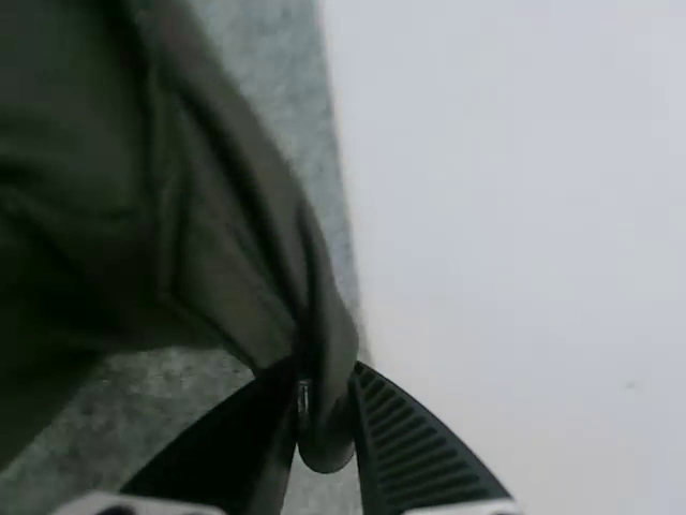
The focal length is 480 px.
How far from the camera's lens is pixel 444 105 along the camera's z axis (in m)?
0.220

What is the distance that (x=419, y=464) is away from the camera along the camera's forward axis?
0.087 m

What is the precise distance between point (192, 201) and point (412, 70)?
0.401ft

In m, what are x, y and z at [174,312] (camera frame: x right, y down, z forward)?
(-0.057, 0.017, 0.153)

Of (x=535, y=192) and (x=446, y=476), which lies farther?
(x=535, y=192)

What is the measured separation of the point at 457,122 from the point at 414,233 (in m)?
0.059

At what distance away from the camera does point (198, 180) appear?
0.504 ft

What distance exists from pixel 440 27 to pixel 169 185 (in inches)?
5.29

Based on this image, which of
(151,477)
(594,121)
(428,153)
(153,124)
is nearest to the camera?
(151,477)

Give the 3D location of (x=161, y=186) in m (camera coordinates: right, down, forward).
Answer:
(-0.059, -0.022, 0.149)

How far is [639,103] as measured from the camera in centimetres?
19.1

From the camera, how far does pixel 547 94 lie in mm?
202

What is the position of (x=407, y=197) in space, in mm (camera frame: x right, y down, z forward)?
(27, -30, 245)

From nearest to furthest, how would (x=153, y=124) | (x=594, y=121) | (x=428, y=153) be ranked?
(x=153, y=124)
(x=594, y=121)
(x=428, y=153)

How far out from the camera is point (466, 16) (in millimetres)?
202

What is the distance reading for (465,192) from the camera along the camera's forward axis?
9.16 inches

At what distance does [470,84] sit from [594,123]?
54 mm

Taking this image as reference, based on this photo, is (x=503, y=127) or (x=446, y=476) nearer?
(x=446, y=476)

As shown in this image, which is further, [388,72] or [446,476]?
[388,72]

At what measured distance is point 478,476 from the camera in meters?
0.083

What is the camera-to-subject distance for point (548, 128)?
207 millimetres

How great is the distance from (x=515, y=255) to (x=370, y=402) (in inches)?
6.09
